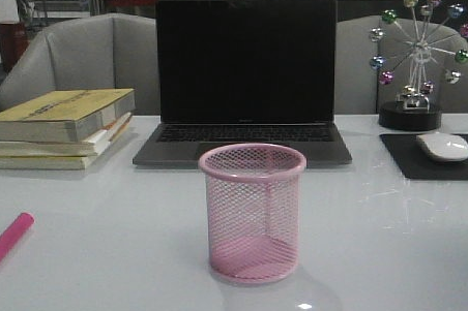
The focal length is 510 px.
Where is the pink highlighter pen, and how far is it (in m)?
(21, 224), 0.512 m
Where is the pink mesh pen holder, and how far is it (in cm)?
(254, 188), 39.3 cm
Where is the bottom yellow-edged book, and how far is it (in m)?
(4, 161), 0.696 m
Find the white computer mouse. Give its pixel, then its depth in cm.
(441, 146), 70.2 cm
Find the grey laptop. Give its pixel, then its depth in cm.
(230, 71), 86.7 cm
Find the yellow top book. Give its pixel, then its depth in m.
(58, 119), 0.694 m
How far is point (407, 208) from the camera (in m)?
0.578
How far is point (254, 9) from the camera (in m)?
0.844
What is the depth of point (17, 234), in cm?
49.5
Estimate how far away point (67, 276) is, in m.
0.450
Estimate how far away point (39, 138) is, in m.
0.688
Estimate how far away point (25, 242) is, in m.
0.503
